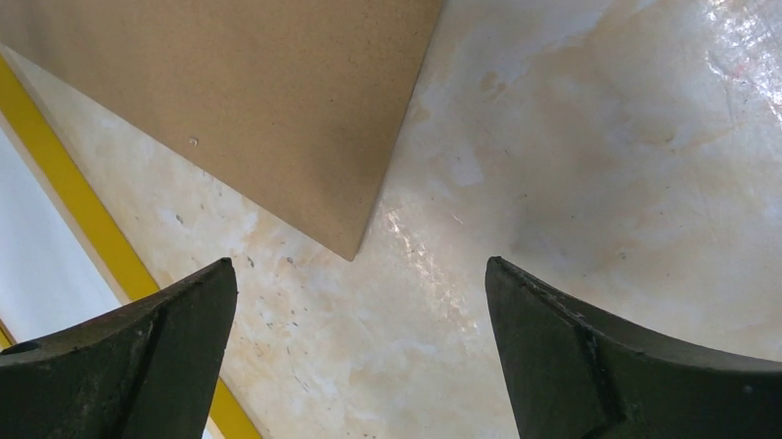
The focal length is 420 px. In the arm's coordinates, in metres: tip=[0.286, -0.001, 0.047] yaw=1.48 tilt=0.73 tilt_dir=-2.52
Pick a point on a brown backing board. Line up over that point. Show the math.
Brown backing board: pixel (254, 63)
Spot straight below the gripper: (403, 233)
Error right in the image ~ -0.071 m
Error up in the image ~ 0.067 m
Image right, in the arm's axes = (cos(yaw), sin(yaw)) = (cos(1.48), sin(1.48)) = (0.091, 0.996)
Image up, in the arm's axes = (-sin(yaw), cos(yaw)) = (-0.996, 0.091)
Move = error right * image right + error up * image up = -0.071 * (0.091, 0.996) + 0.067 * (-0.996, 0.091) = (-0.073, -0.065) m
Target = tip + move = (0.286, -0.001) + (-0.073, -0.065) = (0.213, -0.066) m
Length of the move = sqrt((-0.073)**2 + (-0.065)**2) = 0.098 m
Lined up before the move (within 0.02 m)? 0.098 >= 0.02, so no
